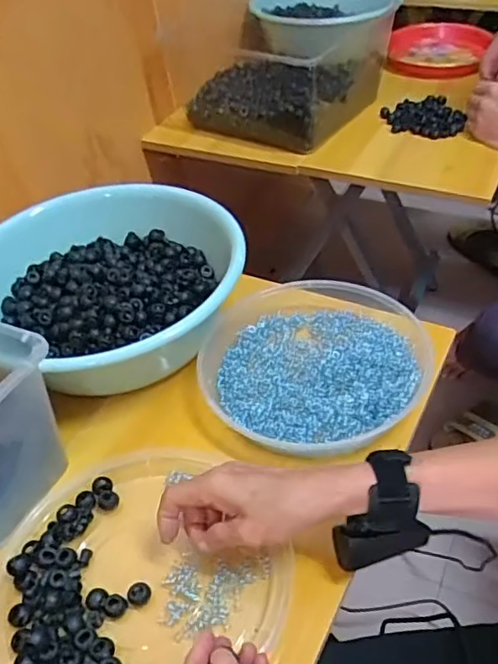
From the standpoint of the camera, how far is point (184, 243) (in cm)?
72.7

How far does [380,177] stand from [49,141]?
0.48m

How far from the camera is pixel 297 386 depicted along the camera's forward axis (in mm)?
566

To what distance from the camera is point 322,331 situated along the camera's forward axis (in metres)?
0.63

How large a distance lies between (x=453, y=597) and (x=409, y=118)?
0.79m

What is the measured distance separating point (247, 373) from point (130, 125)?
1.887 ft

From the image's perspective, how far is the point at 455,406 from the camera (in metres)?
1.15

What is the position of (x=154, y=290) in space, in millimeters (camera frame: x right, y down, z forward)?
(-98, -39, 624)

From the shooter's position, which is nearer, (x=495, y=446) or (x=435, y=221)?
(x=495, y=446)

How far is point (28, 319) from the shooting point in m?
0.61

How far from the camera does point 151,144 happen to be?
1.02 meters

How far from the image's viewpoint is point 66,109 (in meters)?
0.88

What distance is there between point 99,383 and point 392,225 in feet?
3.39

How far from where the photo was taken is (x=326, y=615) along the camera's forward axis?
1.356 ft

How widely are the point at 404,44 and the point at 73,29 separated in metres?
0.66

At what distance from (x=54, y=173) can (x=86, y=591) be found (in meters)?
0.65

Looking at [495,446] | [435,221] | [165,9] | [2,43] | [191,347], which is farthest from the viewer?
[435,221]

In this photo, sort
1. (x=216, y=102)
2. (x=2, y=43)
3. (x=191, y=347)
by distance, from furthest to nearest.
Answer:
(x=216, y=102), (x=2, y=43), (x=191, y=347)

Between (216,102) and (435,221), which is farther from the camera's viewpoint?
(435,221)

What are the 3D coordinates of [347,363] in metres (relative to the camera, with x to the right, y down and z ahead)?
(0.103, 0.035, 0.576)

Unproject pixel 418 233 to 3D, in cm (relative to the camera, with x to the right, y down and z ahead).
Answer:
(43.7, -23.9, 146.0)

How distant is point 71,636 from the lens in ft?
1.33

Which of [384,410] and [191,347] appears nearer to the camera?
[384,410]
